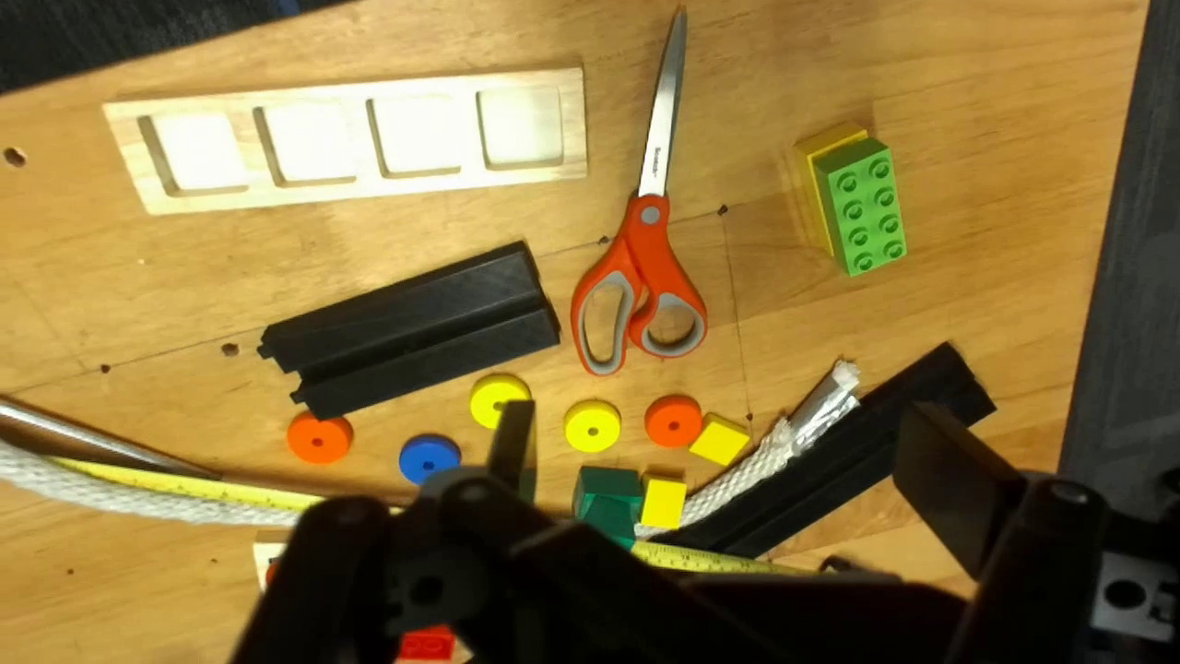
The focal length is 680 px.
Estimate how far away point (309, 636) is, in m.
0.08
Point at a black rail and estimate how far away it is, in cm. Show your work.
Location: (414, 333)
Endpoints: (297, 374), (543, 291)
Apparent size = sqrt((543 - 297)^2 + (374 - 291)^2) = 260 px
Actual size ≈ 15.1 cm
Distance = focal length * actual size / apparent size = 680 * 15.1 / 260 = 39.5 cm
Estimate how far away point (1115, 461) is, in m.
1.73
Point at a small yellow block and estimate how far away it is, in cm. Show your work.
Location: (663, 502)
Endpoints: (657, 528), (666, 477)
Apparent size = sqrt((666 - 657)^2 + (528 - 477)^2) = 52 px
Actual size ≈ 3.6 cm
Distance = focal length * actual size / apparent size = 680 * 3.6 / 52 = 47.1 cm
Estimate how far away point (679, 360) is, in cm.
42.7
